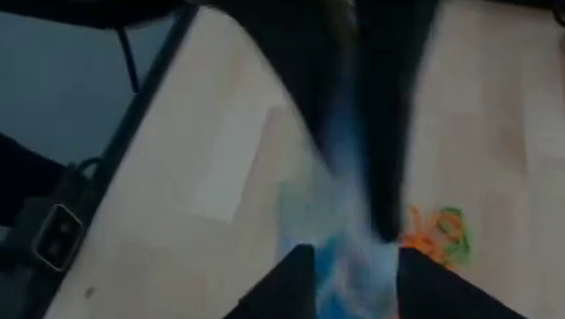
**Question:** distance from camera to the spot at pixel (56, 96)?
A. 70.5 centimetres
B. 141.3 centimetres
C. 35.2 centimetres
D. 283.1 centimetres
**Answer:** B

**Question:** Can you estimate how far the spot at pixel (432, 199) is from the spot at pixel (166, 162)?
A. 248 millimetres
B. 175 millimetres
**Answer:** A

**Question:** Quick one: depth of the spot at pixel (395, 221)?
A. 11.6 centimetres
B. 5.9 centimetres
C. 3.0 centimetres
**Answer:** A

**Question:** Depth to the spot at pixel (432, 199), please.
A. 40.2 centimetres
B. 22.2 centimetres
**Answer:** A

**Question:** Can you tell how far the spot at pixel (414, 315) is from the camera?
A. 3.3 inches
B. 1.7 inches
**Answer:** A

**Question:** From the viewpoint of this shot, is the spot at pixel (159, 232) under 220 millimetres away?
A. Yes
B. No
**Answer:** B

